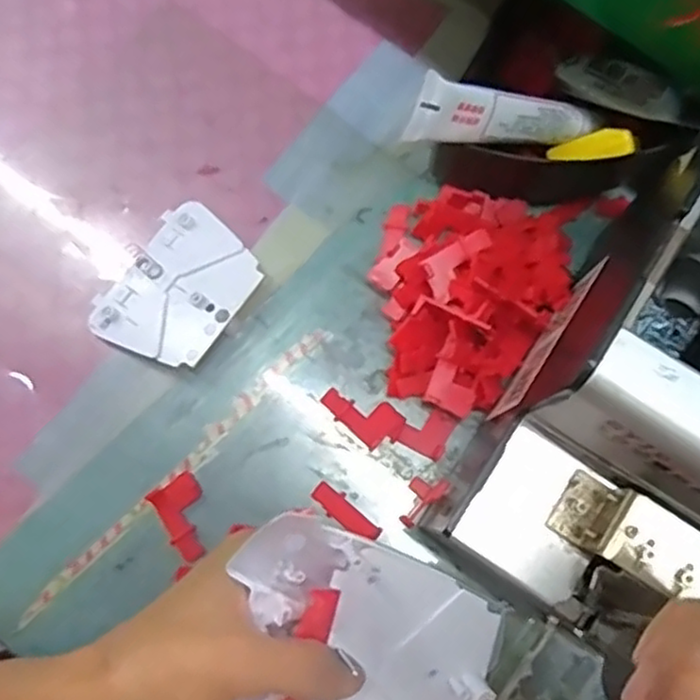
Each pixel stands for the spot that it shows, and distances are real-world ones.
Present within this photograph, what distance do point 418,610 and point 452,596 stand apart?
14 millimetres

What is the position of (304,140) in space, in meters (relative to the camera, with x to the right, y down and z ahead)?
(-0.025, -0.114, 0.380)

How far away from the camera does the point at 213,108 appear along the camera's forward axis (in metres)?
0.381

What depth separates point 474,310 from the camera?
1.063ft

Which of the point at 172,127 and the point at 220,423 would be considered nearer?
the point at 220,423

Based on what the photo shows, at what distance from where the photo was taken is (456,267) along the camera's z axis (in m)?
0.330

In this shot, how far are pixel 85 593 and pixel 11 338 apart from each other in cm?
13.1

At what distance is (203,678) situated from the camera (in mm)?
243

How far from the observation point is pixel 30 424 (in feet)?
1.136

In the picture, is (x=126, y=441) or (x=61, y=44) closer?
(x=126, y=441)

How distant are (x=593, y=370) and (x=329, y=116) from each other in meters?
0.236

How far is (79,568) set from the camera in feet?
1.083

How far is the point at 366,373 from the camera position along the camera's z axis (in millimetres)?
352

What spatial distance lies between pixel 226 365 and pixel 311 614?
135mm

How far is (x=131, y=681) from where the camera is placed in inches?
9.50

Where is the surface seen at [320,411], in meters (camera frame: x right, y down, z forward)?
(-0.015, 0.031, 0.346)

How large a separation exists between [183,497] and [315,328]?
0.105 metres

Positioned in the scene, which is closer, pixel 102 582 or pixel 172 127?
pixel 102 582

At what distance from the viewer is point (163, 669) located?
24.1 cm

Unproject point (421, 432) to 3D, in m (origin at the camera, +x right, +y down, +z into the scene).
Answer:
(0.035, 0.041, 0.347)
